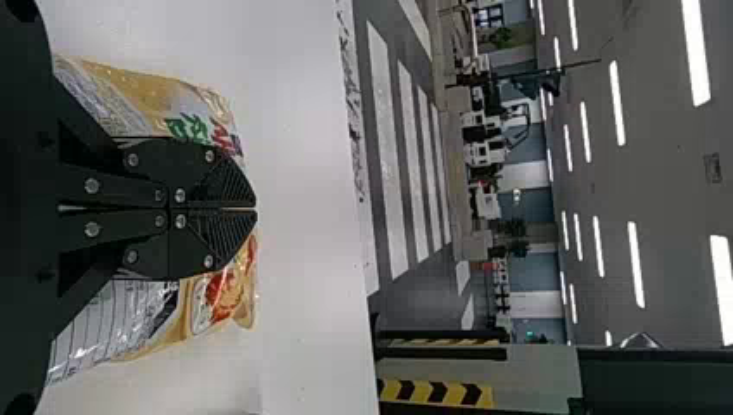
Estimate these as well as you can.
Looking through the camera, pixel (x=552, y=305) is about 42.6ft away.
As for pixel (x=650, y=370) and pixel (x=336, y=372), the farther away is pixel (x=650, y=370).
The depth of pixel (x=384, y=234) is 10.2ft.
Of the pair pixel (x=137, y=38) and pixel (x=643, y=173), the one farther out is pixel (x=643, y=173).
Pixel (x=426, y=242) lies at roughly 14.8ft from the camera.
